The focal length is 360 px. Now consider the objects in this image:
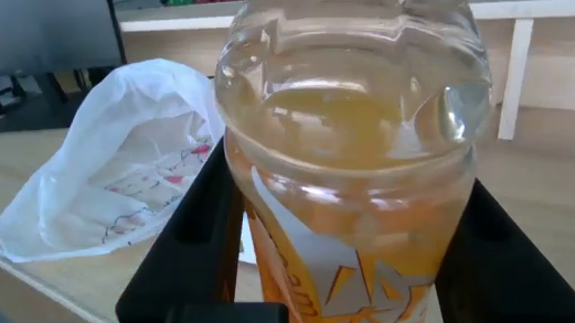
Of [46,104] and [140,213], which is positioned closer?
[140,213]

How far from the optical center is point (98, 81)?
959 millimetres

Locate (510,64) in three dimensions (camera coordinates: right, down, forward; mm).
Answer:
(268, -117, 419)

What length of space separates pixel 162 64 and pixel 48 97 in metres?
0.481

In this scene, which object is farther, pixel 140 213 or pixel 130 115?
pixel 130 115

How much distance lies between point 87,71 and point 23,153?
0.954 feet

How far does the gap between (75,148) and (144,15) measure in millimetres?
367

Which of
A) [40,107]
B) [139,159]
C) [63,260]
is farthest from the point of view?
[40,107]

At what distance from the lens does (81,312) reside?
1.248ft

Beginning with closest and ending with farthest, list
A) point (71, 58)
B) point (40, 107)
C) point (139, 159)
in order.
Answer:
1. point (139, 159)
2. point (71, 58)
3. point (40, 107)

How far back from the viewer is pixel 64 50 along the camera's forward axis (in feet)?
2.583

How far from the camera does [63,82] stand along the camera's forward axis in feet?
2.945

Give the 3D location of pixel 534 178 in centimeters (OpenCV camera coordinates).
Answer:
(28.6, 1.9, 40.8)

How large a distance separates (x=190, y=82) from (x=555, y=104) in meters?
0.543

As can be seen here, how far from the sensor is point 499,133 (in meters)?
0.476

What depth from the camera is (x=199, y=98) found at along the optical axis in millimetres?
572

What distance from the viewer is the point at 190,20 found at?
66.2 cm

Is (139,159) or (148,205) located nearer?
(148,205)

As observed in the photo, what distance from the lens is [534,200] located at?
15.11 inches

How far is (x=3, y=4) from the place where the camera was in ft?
2.600

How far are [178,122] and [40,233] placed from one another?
281 mm

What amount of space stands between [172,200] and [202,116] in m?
0.168

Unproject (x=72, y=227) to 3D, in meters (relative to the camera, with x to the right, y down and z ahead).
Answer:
(-0.277, 0.085, 0.481)
